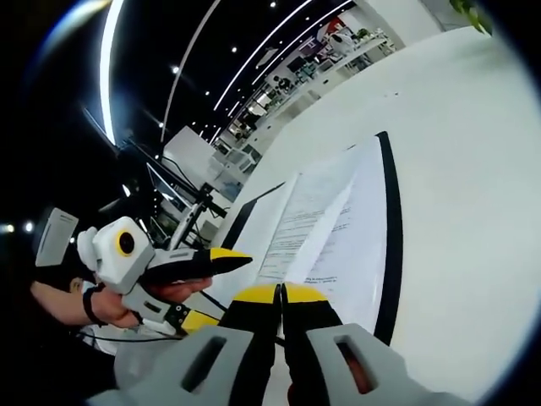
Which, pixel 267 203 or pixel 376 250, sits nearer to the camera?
pixel 376 250

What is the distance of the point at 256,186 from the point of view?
2.075 feet

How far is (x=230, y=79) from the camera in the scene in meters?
4.271

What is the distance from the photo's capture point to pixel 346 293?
5.22 inches

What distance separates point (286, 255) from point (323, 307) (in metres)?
0.163

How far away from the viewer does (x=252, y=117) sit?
4632 millimetres

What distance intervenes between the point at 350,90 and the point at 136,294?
815 mm

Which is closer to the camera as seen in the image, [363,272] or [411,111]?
[363,272]

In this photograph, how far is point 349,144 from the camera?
12.12 inches

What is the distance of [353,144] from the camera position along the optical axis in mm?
296

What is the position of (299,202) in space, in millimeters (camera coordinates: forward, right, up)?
(302, 38, 8)

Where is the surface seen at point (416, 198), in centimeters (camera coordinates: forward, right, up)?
(13.9, 13.9, 0.9)

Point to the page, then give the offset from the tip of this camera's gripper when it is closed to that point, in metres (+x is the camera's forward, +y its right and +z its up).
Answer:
(338,229), offset (0.070, 0.066, 0.036)

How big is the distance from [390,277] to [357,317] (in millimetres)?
42

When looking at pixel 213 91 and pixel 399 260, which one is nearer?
pixel 399 260

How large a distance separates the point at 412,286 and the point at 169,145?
5.236 meters

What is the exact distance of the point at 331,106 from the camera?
58.4 cm

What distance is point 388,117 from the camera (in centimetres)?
25.4
